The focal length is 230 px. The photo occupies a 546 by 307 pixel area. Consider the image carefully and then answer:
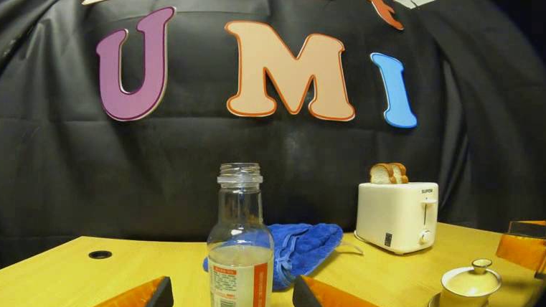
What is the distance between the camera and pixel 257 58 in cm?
53.6

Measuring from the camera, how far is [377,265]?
1.089 feet

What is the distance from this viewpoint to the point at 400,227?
0.374 meters

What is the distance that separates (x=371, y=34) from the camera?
2.201ft

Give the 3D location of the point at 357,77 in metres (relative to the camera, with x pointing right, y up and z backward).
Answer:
(0.254, 0.257, -0.611)

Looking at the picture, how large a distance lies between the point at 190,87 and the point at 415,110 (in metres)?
0.673

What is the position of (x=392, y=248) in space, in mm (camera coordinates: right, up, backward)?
(251, -200, -379)

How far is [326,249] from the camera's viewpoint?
35.5cm

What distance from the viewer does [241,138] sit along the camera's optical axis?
0.510 metres

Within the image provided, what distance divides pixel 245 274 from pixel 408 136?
26.13 inches

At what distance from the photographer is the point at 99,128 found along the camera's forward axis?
1.418 ft

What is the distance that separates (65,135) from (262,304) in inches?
23.84

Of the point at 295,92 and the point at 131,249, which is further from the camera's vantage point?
the point at 295,92

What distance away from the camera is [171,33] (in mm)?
493

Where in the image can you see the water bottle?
[239,255]

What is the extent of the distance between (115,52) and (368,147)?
2.416ft

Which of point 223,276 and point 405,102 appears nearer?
point 223,276

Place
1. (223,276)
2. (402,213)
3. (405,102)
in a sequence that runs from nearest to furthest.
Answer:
(223,276)
(402,213)
(405,102)
